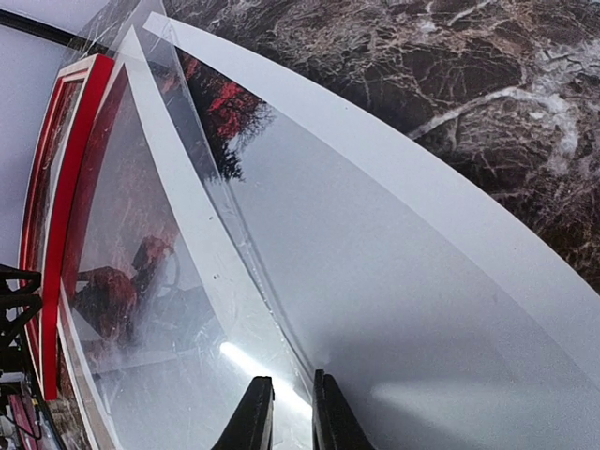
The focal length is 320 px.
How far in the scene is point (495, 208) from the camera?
77mm

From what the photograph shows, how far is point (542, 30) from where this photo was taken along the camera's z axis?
0.07 m

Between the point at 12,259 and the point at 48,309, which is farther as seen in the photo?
the point at 12,259

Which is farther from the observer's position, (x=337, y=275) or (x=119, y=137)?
(x=119, y=137)

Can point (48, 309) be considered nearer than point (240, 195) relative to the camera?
No

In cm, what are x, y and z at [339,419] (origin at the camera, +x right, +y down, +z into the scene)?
(1.1, 4.5, 6.6)

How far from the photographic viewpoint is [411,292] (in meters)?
0.09

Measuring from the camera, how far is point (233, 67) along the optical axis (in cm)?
14.7

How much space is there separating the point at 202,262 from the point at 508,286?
0.12m

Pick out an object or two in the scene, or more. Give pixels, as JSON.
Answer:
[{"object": "clear pane", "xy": [170, 310]}]

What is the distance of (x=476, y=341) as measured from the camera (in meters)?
0.07

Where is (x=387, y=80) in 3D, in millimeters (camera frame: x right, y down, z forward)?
(33, -51, 101)

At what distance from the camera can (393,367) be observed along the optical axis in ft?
0.29

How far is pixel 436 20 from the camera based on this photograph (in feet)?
0.30

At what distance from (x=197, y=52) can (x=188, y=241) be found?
0.11m

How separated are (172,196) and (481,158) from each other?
0.14 meters

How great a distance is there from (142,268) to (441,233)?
6.32 inches

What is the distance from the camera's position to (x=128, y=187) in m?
0.20
